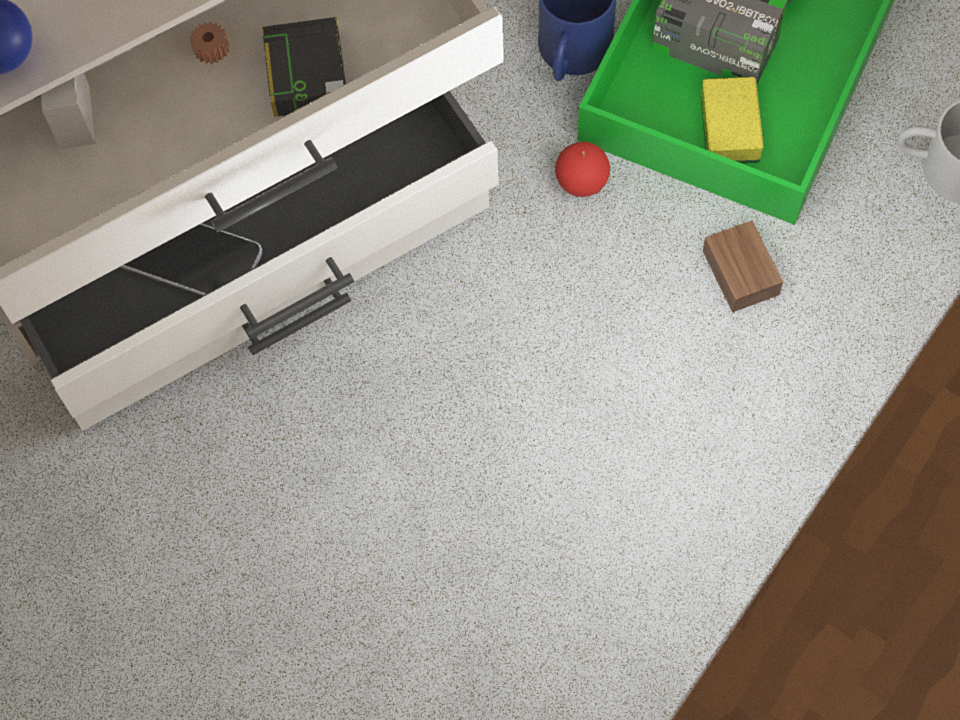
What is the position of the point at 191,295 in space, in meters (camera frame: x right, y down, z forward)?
(-0.297, -0.066, 1.928)

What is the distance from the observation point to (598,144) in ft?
6.84

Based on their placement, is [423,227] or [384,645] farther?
[423,227]

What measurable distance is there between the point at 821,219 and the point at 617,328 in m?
0.26

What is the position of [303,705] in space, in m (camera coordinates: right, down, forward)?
(-0.175, 0.343, 1.861)

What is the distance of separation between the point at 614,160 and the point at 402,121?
0.825 feet

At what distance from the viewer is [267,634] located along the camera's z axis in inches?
74.40

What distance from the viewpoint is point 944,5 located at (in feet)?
7.07

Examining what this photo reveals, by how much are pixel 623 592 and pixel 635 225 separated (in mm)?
417

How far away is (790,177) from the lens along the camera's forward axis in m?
2.07

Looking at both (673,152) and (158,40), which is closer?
(158,40)

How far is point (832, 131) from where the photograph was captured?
202.8cm

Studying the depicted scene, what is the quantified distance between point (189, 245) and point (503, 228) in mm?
349

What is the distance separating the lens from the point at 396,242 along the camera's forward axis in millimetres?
2006

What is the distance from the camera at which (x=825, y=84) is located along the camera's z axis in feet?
6.94

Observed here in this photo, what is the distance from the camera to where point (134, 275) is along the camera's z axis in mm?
1939

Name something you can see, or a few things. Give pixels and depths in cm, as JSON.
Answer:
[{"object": "gear", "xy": [209, 42], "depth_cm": 171.0}, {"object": "block", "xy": [742, 266], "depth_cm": 199.7}]

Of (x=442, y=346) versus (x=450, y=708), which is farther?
(x=442, y=346)
